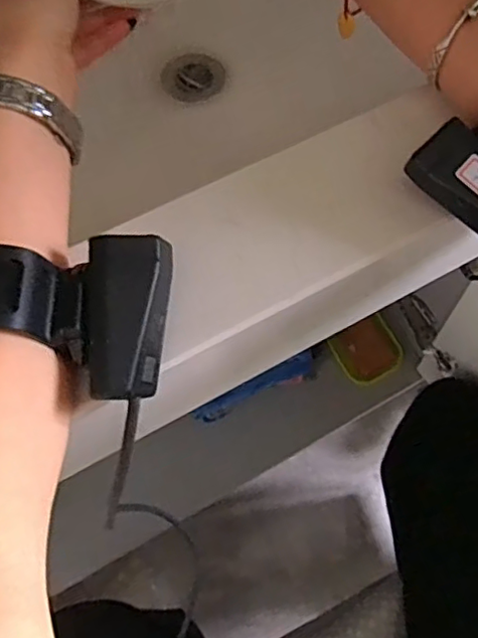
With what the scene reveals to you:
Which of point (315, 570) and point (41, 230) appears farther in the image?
point (315, 570)

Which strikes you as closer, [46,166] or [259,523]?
[46,166]

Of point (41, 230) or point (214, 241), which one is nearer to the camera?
point (41, 230)

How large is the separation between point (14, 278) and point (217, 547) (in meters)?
0.90

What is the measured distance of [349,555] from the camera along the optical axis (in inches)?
40.96

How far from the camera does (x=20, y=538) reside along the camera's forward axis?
23.5 centimetres

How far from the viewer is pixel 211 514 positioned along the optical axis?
3.507ft

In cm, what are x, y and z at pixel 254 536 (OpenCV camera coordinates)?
(3.2, 37.3, 106.3)

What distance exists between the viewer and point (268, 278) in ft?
0.98

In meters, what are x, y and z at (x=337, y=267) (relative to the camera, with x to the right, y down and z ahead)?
(0.051, -0.027, 0.296)

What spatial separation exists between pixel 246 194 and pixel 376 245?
75 millimetres

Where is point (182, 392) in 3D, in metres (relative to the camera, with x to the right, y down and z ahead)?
(-0.031, 0.042, 0.359)

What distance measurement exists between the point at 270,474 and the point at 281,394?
31.5 centimetres

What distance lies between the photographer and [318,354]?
81.2 cm

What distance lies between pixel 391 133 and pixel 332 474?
2.833ft

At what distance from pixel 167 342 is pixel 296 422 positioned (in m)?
0.57

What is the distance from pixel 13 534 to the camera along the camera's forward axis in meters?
0.23

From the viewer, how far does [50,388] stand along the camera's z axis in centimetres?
25.7

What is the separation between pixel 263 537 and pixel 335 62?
0.82m

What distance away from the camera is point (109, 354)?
0.841 feet

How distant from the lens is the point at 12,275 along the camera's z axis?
24.4cm

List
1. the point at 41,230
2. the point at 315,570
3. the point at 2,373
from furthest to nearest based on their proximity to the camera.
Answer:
the point at 315,570
the point at 41,230
the point at 2,373

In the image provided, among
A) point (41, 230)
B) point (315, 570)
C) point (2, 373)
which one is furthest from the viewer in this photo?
point (315, 570)
